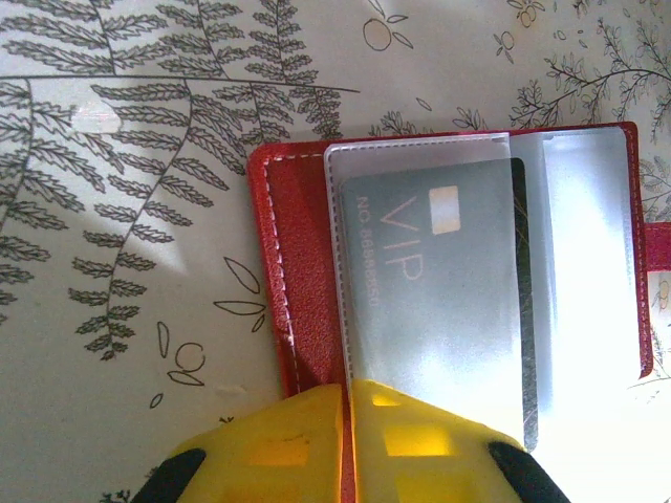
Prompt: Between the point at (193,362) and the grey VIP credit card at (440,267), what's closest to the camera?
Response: The point at (193,362)

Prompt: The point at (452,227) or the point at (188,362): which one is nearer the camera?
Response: The point at (188,362)

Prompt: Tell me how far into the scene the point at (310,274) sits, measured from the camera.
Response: 9.0 cm

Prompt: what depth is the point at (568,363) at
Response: 13.5 cm

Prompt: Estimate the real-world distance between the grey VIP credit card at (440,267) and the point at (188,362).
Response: 6.4 cm

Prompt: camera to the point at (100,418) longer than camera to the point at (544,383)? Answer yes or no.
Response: No

